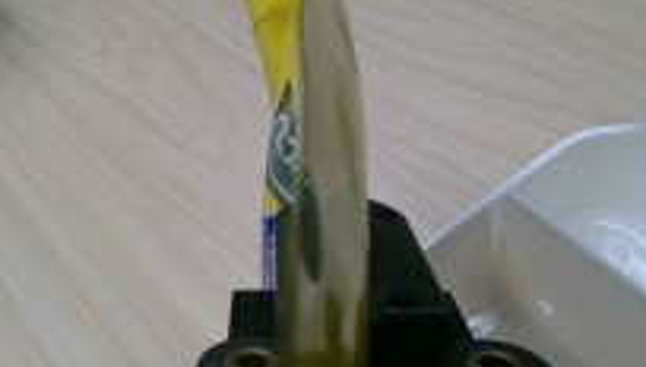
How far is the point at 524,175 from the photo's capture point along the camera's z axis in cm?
25.1

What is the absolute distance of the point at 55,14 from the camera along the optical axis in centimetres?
48.6

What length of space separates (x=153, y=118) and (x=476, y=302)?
0.709 feet

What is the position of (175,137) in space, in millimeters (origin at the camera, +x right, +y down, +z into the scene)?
(-82, -26, 379)

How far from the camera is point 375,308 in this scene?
3.14 inches

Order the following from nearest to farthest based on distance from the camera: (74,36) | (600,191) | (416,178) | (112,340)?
(600,191) < (112,340) < (416,178) < (74,36)

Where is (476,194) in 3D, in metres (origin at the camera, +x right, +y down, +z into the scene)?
(0.068, 0.005, 0.317)

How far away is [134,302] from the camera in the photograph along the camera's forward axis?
315 millimetres

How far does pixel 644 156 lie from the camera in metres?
0.26

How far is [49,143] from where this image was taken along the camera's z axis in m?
0.40

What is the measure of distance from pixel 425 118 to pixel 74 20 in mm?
272

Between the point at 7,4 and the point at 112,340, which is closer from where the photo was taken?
the point at 112,340

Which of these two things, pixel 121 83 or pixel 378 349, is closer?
pixel 378 349

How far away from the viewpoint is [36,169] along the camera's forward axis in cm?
38.7

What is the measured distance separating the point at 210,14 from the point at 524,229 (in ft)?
0.90

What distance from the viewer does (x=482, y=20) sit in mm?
391

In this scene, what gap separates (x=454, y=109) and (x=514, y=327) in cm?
12.3
